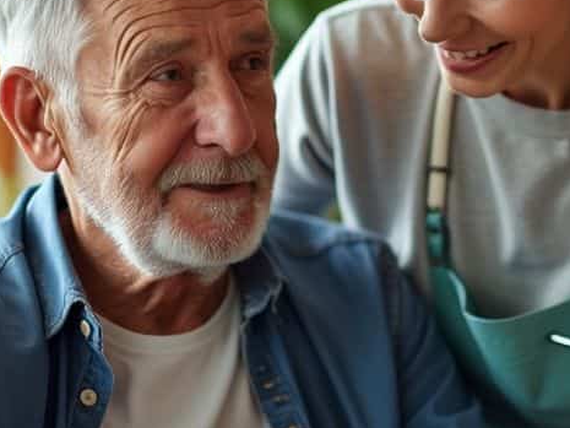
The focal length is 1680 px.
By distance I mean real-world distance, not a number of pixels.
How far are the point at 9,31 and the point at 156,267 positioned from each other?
28 cm

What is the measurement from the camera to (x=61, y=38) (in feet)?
5.29

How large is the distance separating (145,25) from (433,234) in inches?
16.1

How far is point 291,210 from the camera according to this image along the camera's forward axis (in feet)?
6.43

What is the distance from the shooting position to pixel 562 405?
1.73 meters

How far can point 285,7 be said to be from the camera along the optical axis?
13.3 ft

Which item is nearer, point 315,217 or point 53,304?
point 53,304

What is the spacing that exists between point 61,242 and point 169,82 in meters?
0.19

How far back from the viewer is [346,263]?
1.79m

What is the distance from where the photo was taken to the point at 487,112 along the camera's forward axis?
1.76 m

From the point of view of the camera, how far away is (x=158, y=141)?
5.17 ft

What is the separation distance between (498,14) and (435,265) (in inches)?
13.7

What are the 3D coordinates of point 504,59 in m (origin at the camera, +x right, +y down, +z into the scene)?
(0.21, -0.15, 1.59)

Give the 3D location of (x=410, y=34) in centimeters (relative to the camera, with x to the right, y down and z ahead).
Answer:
(14, -19, 182)

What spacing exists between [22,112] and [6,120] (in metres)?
0.04

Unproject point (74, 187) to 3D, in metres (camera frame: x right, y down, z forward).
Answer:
(-0.21, -0.03, 1.68)

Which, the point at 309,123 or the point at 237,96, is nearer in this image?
the point at 237,96

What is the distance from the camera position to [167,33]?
1566mm

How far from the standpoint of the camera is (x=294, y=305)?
68.3 inches

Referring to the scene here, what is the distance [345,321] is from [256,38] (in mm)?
316
